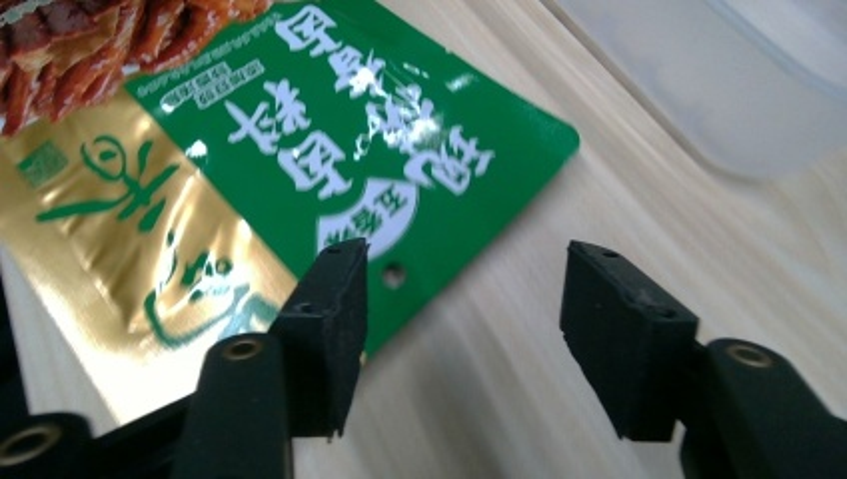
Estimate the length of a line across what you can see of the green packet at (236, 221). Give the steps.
Actual span ≈ 17.1 cm
Endpoints: (52, 314), (504, 88)
Apparent span = sqrt((504 - 52)^2 + (314 - 88)^2) = 505 px
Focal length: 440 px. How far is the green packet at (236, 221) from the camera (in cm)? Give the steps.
Distance from the camera = focal length * actual span / apparent span = 440 * 17.1 / 505 = 14.9 cm
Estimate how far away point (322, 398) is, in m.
0.07
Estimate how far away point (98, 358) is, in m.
0.13
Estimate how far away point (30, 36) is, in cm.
14.8
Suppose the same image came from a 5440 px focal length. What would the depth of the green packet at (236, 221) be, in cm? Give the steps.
Distance from the camera = focal length * actual span / apparent span = 5440 * 17.1 / 505 = 184.2 cm
